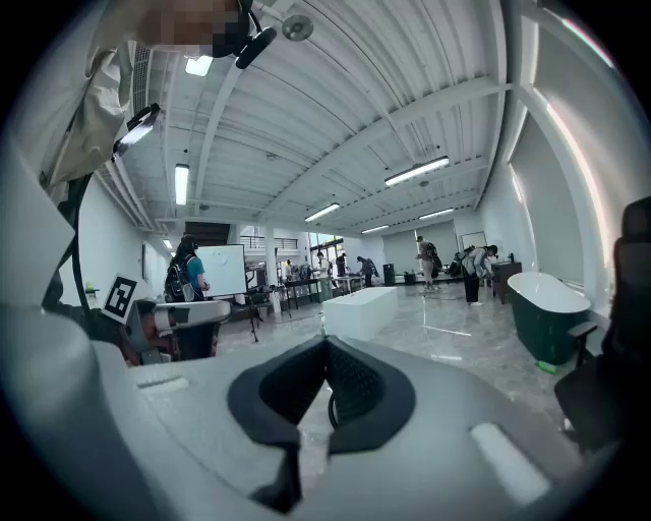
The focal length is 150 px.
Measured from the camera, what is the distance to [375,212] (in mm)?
4847

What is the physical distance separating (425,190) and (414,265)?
2570mm

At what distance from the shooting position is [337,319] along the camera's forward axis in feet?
7.32

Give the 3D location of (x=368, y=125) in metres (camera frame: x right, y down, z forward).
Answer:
(0.565, -1.813, 1.669)

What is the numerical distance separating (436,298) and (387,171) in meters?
3.35

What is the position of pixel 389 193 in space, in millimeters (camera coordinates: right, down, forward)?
(1556, -1627, 3545)

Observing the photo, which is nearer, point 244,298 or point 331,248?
point 244,298

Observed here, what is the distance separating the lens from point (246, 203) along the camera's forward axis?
11.101 ft

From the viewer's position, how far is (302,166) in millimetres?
2456

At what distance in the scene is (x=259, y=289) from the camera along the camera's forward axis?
10.106 feet

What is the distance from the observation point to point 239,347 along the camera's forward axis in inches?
79.59

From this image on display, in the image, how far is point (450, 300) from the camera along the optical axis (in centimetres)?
305.7

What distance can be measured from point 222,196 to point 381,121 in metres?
3.35

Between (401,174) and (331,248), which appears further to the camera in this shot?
(331,248)

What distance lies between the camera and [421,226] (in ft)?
15.91

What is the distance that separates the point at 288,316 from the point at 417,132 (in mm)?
4498

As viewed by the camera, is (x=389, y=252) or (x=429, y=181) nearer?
(x=429, y=181)

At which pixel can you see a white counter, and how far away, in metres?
[359,309], 1.958 metres
